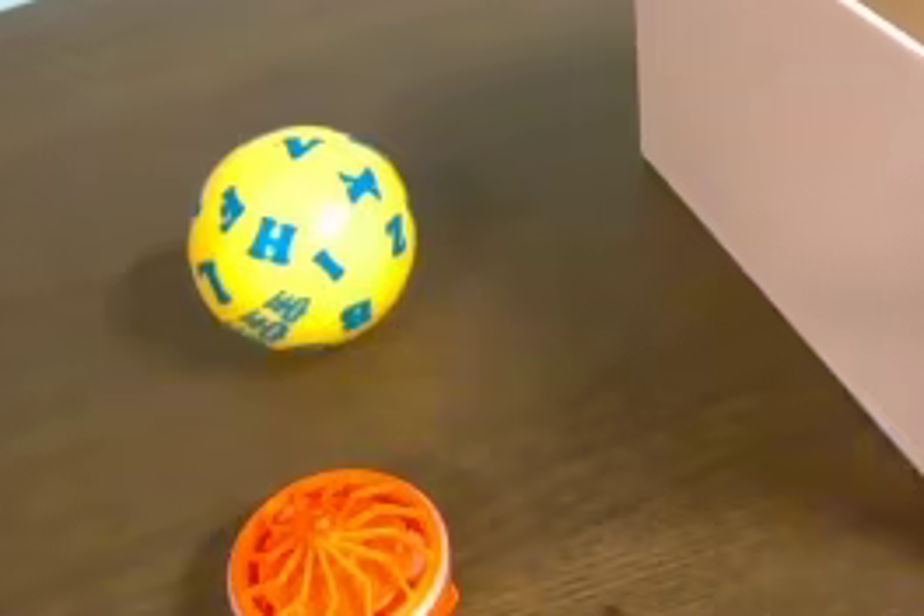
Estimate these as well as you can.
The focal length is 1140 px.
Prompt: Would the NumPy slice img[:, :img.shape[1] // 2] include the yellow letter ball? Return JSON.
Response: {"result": "yes"}

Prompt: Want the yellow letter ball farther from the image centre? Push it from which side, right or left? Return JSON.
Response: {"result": "right"}

